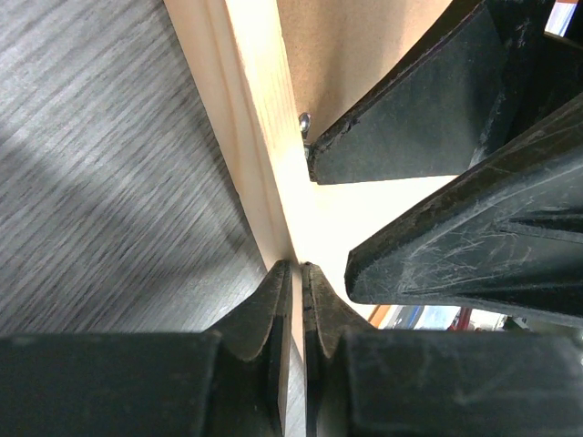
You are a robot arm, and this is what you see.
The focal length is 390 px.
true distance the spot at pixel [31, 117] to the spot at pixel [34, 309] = 4.3 cm
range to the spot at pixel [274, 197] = 11.7 cm
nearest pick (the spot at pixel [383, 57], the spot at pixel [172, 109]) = The spot at pixel [172, 109]
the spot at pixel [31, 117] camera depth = 7.5 cm
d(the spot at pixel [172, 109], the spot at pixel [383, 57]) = 10.0 cm
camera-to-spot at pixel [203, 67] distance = 9.4 cm
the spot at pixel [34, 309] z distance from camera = 8.9 cm
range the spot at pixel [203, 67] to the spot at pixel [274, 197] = 4.1 cm
